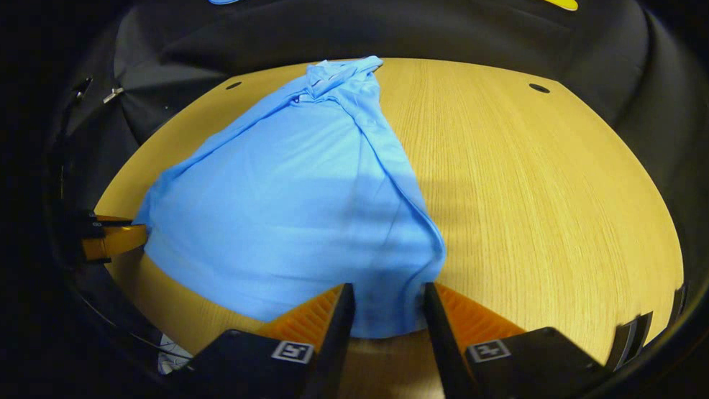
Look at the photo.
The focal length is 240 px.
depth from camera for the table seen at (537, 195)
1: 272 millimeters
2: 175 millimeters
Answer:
2
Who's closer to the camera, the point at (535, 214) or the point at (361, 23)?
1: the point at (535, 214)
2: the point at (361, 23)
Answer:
1
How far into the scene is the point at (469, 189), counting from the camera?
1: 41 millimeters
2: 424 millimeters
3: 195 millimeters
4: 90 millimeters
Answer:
3
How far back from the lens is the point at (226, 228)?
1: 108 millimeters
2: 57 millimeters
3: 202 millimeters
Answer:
3
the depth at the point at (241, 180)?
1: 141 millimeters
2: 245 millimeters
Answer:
2
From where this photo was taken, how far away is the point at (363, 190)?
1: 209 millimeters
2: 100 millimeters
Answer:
1
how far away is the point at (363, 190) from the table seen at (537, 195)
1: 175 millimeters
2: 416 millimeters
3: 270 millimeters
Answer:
1
